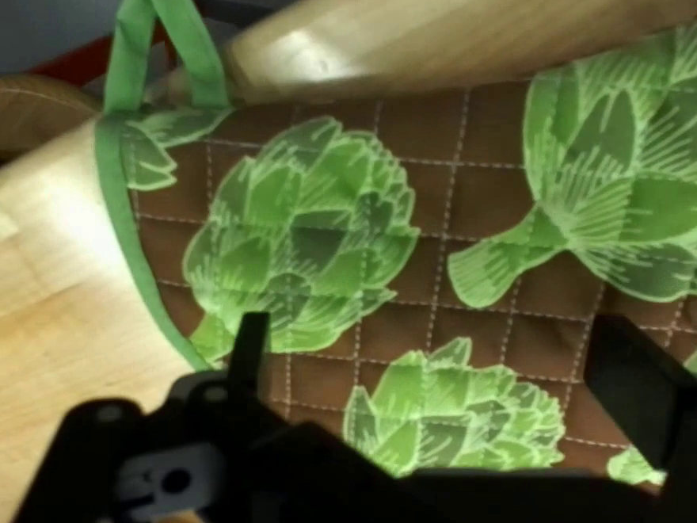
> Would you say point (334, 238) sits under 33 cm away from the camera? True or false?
true
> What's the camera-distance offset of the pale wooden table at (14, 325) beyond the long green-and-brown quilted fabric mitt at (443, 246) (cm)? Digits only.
6.7
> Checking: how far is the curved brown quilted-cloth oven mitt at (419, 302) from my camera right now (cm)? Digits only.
16.9
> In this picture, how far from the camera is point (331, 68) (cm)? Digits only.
17.1
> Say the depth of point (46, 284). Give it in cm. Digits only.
21.7
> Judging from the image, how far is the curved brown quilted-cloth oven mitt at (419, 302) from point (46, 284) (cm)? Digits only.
14.4
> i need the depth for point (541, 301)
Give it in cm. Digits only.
16.6
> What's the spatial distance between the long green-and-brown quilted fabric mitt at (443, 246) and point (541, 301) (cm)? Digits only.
3.2
